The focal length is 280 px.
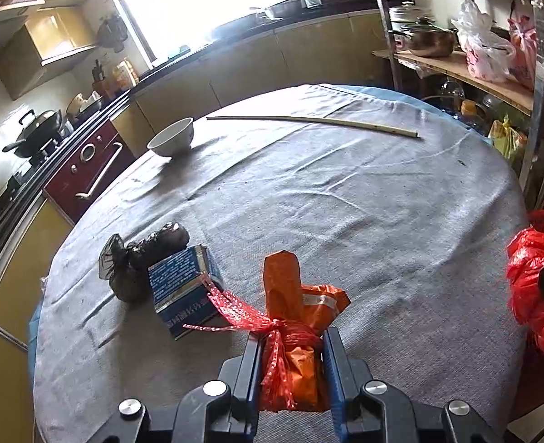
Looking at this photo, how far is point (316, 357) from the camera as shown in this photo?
0.317 feet

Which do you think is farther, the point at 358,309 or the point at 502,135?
the point at 502,135

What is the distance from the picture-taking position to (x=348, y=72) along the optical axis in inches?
55.95

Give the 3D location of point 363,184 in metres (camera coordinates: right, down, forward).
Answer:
(0.107, -0.046, 0.319)

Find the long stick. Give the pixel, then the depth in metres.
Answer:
(314, 120), 0.484 metres

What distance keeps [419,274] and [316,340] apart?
0.511 feet

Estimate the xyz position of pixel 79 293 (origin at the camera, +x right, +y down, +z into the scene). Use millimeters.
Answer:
(-336, 109, 385)

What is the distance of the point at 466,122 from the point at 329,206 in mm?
710

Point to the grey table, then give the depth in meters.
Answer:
(336,206), 0.307 meters

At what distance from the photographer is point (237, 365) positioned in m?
0.088

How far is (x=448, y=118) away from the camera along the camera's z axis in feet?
1.218

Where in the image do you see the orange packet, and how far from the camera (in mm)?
(296, 316), 111 mm

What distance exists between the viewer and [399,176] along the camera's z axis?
30.9 cm

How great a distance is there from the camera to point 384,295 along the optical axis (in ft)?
0.696

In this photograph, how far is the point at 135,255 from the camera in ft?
0.993

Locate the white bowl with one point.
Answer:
(172,136)

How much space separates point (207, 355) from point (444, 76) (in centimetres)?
128.7

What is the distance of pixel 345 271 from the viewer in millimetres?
243

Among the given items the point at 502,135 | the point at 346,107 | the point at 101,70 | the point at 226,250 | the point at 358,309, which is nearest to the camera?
the point at 358,309

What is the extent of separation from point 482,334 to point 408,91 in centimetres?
119.7

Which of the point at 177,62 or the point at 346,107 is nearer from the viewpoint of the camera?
the point at 346,107
